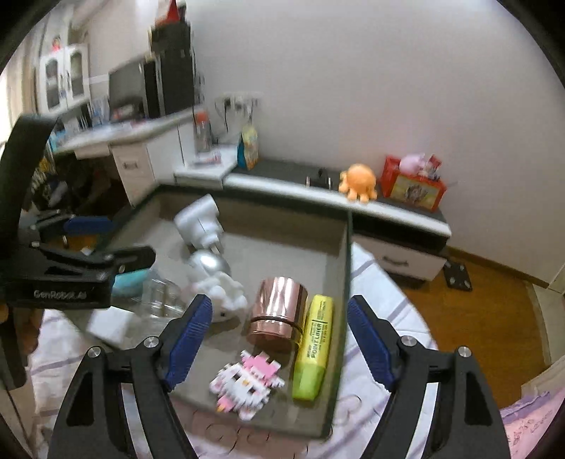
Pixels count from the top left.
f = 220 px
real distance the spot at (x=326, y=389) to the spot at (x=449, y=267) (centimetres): 154.3
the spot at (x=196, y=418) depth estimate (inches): 5.0
